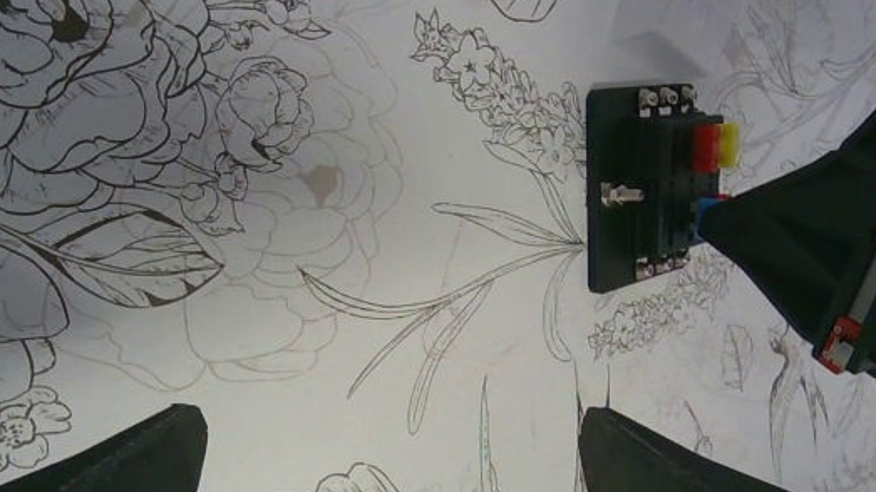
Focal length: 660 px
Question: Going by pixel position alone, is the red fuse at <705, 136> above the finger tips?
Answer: Yes

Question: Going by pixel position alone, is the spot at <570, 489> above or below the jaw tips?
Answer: Below

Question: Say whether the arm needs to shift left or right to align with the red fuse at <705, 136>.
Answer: Right

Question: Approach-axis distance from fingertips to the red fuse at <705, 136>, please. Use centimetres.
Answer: About 15.8 cm

